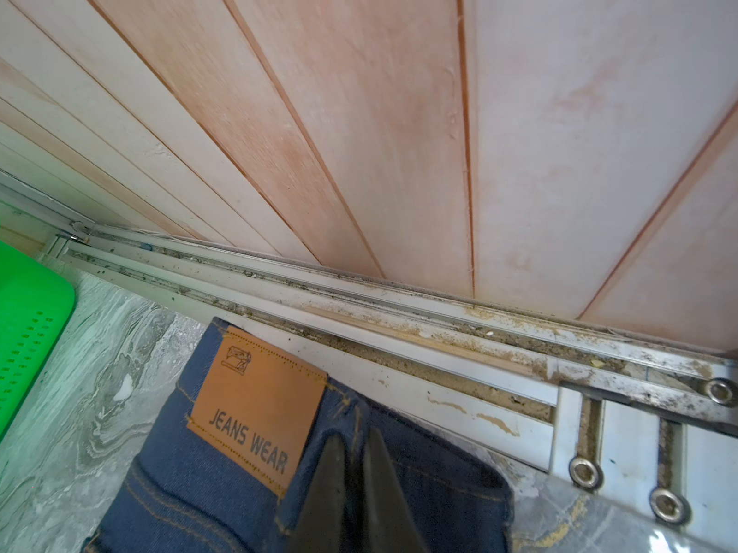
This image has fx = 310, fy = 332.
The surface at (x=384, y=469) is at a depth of 0.08 metres.
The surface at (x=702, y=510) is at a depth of 0.14 metres.
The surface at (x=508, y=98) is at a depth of 0.10 metres.
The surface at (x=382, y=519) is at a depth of 0.06 metres.
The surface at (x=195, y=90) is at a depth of 0.14 metres.
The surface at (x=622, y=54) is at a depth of 0.08 metres.
